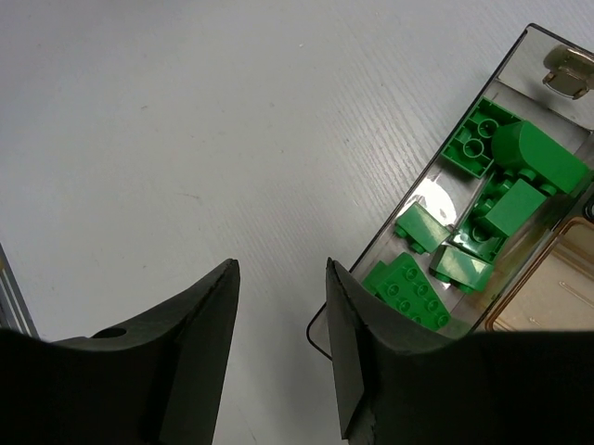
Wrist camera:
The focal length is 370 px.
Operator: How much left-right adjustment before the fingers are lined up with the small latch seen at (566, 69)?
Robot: 0.168 m to the right
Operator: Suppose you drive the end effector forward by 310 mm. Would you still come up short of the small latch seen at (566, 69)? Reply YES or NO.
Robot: NO
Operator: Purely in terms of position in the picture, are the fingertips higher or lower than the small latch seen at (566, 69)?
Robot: lower
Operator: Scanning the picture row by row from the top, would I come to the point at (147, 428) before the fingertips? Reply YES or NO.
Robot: NO
